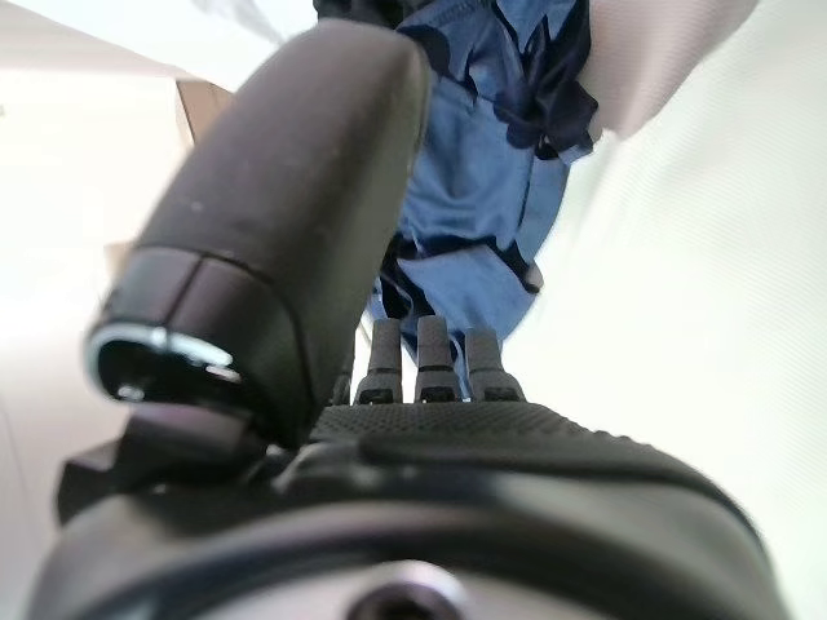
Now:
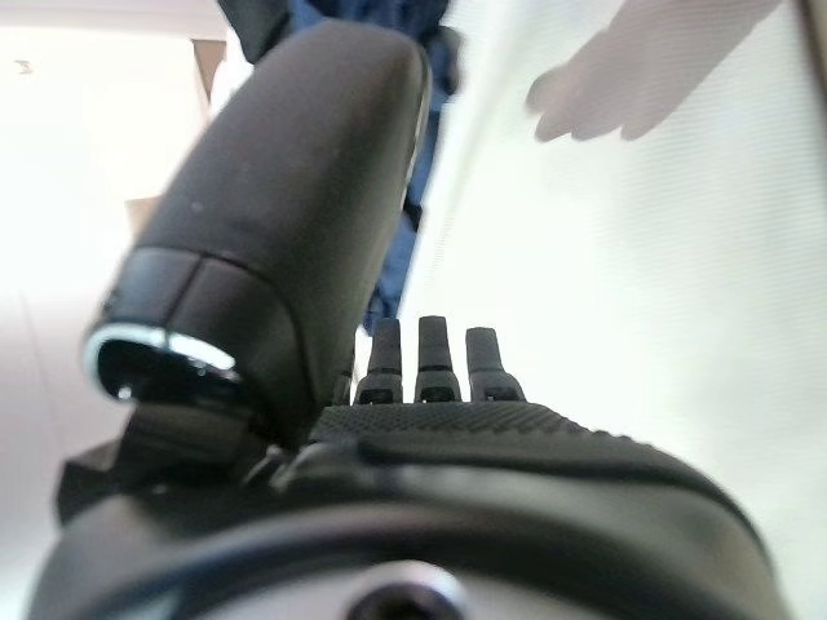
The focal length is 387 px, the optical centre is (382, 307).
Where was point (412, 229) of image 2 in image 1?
[528, 293]
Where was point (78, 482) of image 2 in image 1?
on the gripper
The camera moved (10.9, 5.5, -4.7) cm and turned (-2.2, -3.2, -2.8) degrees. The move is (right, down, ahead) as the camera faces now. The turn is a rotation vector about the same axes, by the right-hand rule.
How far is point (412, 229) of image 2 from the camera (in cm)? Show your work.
Match in image 1: (528, 293)
Lens distortion: small
Corrected for the turn = (528, 293) rotated by (2.2, 3.2, 2.8) degrees = (554, 285)
Disparity in x = 554 - 412 = 142 px
Pixels from centre = 554 - 382 = 172 px
Depth = (focal length · move right - pixels from centre · move ahead) / disparity = (387 · 10.9 - 172 · (-4.7)) / 142 = (4218.3 - (-808.4)) / 142 = 5026.7 / 142 = 35.4 cm
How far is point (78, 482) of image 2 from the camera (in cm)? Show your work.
Match in image 1: it moves with the camera, so can't triangulate
Depth by eye ≈ 5.2 cm
